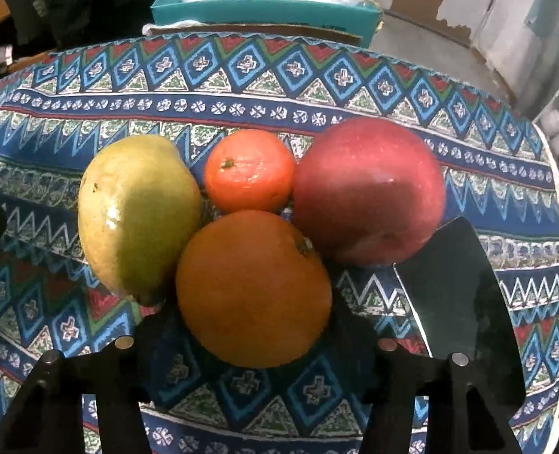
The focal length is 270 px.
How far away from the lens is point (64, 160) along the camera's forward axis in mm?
145

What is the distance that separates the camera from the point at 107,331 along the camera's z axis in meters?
0.116

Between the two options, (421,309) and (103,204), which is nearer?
(103,204)

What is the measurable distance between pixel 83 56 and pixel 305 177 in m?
0.257

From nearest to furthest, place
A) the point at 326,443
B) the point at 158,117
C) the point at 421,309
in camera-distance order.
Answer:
the point at 326,443, the point at 421,309, the point at 158,117

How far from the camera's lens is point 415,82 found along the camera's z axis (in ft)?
0.576

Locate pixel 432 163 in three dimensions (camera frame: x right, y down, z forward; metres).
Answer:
(0.061, -0.025, 0.091)

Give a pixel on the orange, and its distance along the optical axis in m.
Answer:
[252,287], 0.082 m

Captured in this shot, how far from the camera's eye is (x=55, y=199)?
13.5cm

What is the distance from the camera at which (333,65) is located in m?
0.174

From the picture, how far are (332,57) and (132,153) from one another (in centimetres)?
16.6

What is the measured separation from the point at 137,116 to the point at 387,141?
16.8 cm

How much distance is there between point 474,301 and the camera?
128 millimetres

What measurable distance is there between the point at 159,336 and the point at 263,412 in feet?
0.239

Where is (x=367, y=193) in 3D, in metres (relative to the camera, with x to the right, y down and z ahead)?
(0.031, -0.012, 0.089)

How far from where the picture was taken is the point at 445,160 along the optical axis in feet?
0.558

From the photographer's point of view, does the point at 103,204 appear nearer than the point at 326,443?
Yes

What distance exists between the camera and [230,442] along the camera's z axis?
9.9 cm
